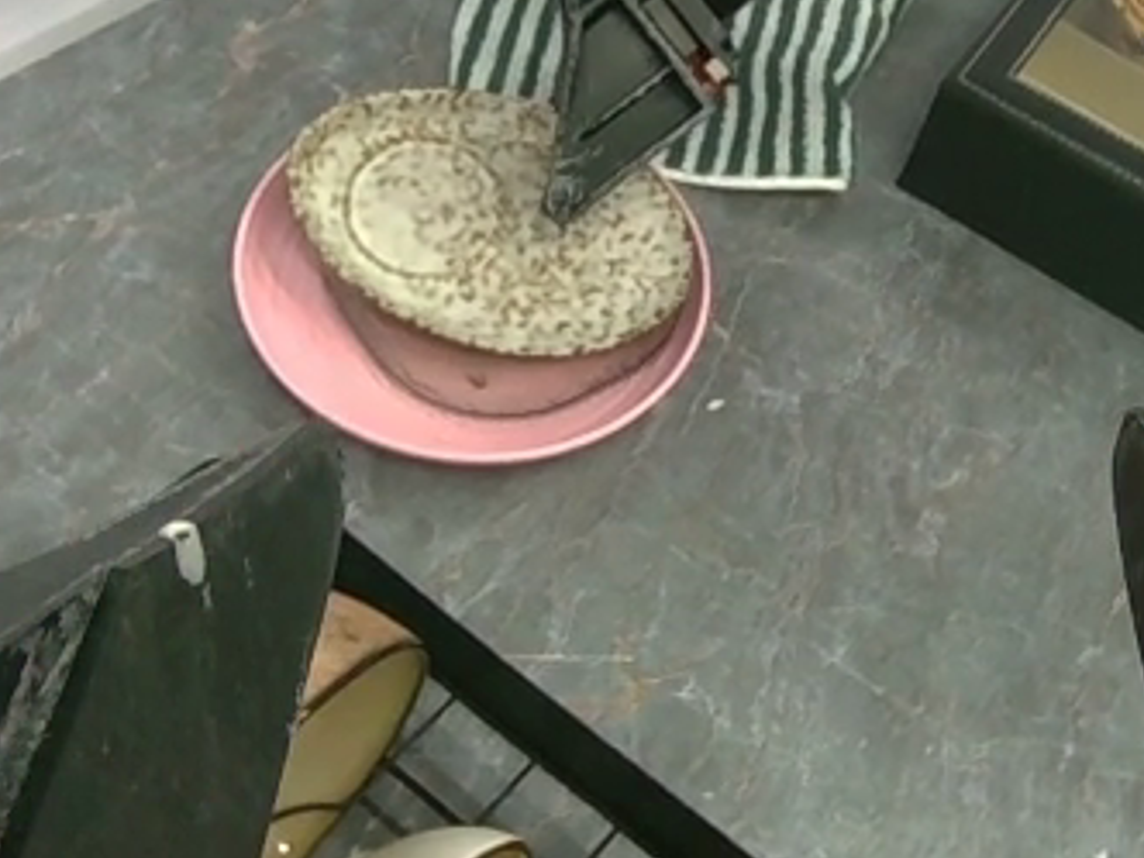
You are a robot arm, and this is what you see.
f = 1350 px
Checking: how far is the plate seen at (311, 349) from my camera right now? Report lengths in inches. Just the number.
21.1

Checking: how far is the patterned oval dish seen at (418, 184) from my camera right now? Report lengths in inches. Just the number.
23.2

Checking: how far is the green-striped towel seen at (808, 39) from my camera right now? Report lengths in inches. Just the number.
27.3

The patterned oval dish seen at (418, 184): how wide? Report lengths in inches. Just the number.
6.8

